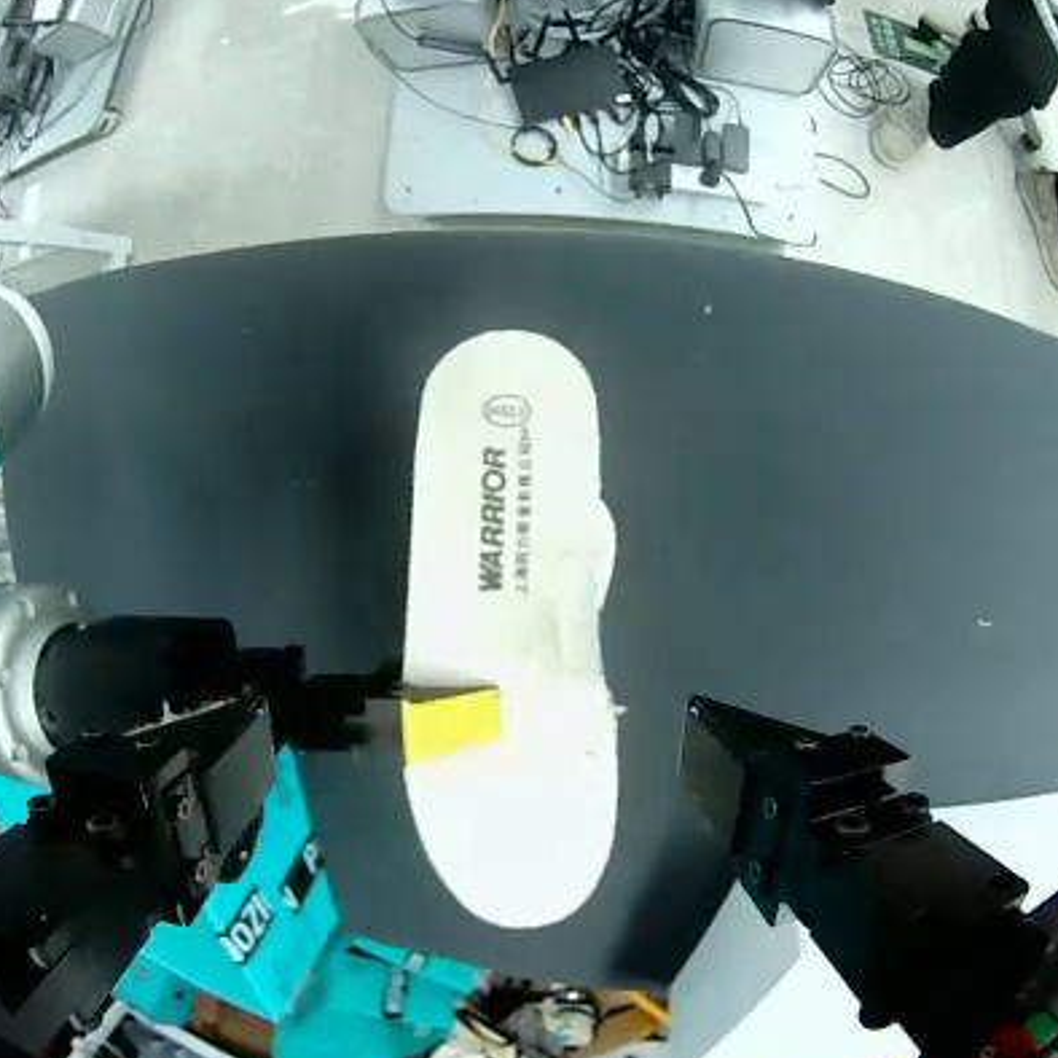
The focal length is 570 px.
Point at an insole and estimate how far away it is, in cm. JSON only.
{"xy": [511, 524], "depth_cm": 20.1}
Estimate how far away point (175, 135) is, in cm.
108.4
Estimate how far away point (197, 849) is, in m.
0.070
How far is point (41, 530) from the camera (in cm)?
47.0
